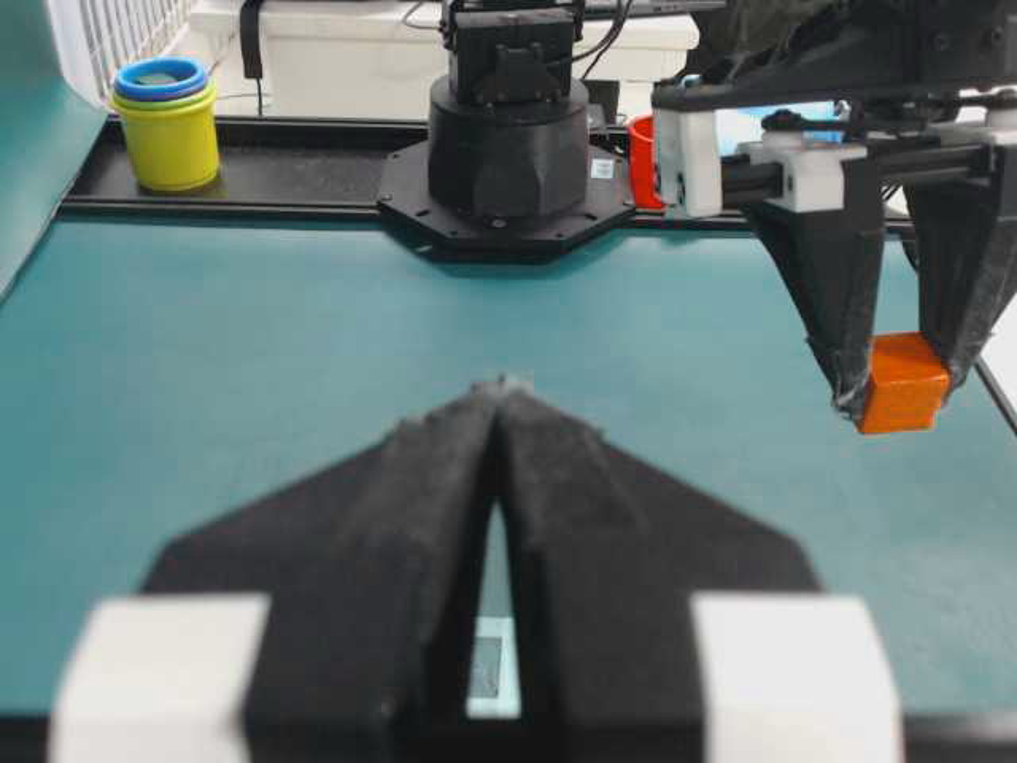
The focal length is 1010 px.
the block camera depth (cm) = 31.7
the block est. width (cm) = 2.6
